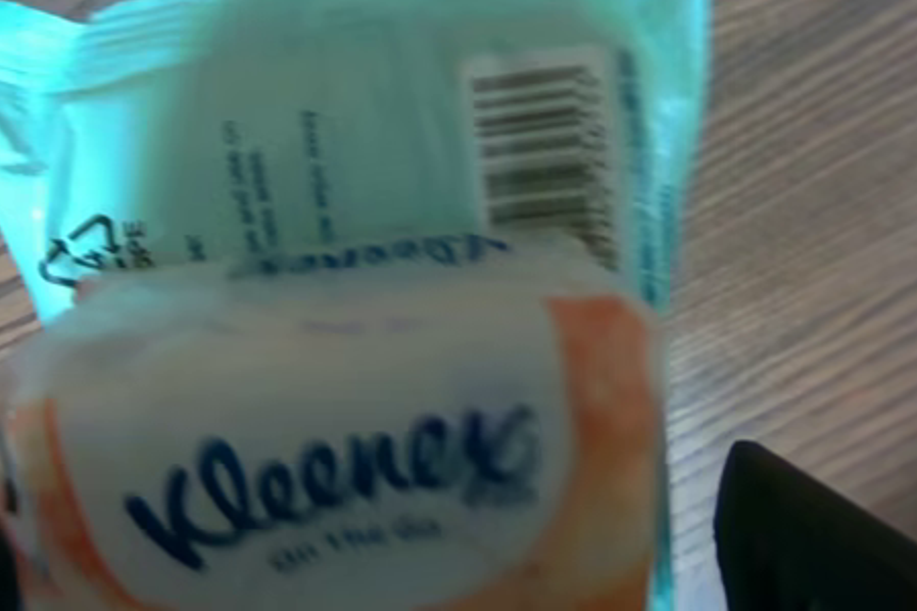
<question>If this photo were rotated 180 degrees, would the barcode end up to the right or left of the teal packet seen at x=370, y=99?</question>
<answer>left</answer>
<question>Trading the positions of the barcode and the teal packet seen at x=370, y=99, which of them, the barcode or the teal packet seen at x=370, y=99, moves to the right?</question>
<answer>the teal packet</answer>
